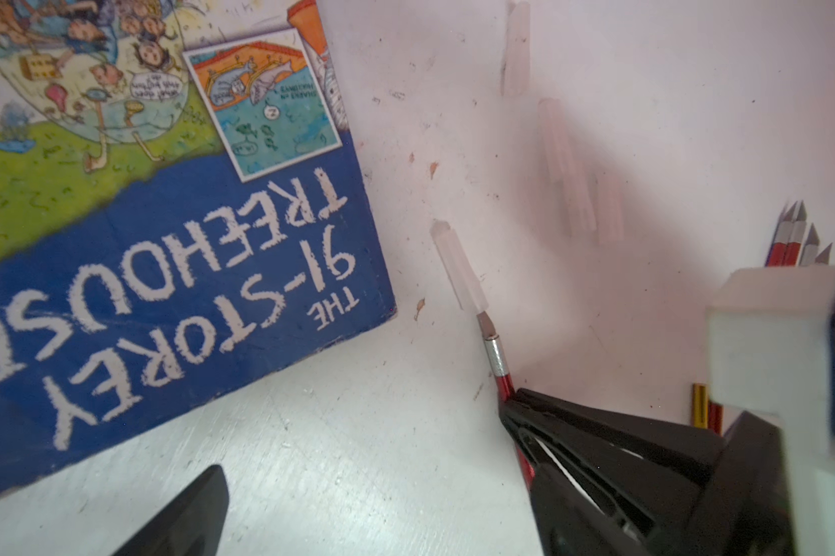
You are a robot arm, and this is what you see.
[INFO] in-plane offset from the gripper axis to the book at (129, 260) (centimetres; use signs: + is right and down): (-6.9, -5.4)
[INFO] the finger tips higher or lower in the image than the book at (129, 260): lower
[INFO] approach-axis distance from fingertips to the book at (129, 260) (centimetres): 2.5
